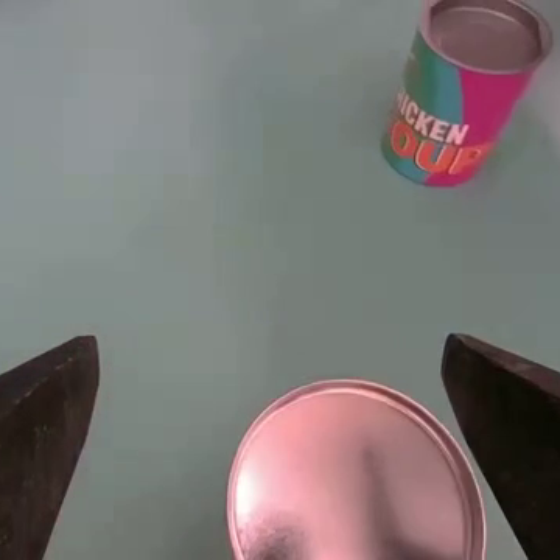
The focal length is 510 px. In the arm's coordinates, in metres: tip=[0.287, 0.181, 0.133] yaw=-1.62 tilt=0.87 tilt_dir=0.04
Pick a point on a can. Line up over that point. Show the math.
Can: pixel (352, 476)
Where the gripper would land: (286, 418)
Gap right in the image ≈ 0.018 m
Gap up in the image ≈ -0.016 m
Image right, in the arm's axes = (cos(yaw), sin(yaw)) = (cos(-1.62), sin(-1.62)) = (-0.049, -0.999)
Image up, in the arm's axes = (-sin(yaw), cos(yaw)) = (0.999, -0.049)
Move = gap right * image right + gap up * image up = 0.018 * (-0.049, -0.999) + (-0.016) * (0.999, -0.049) = (-0.017, -0.017) m
New position = tip + move = (0.287, 0.181) + (-0.017, -0.017) = (0.270, 0.164) m
Distance to move = sqrt((-0.017)^2 + (-0.017)^2) = 0.024 m
Already lined up (within 0.02 m)? 0.024 >= 0.02, so no
